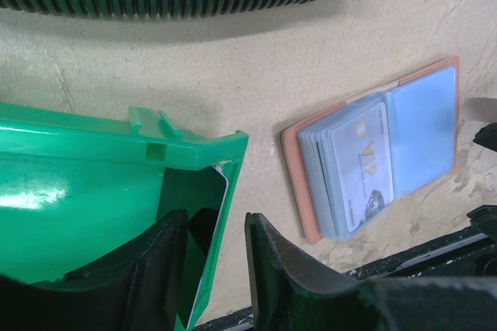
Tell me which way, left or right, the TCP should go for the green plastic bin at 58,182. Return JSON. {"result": "left"}
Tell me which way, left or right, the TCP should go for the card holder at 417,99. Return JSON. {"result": "right"}
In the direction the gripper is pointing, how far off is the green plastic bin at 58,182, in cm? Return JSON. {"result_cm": 2.6}
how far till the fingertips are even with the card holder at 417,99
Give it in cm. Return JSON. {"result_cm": 10.1}
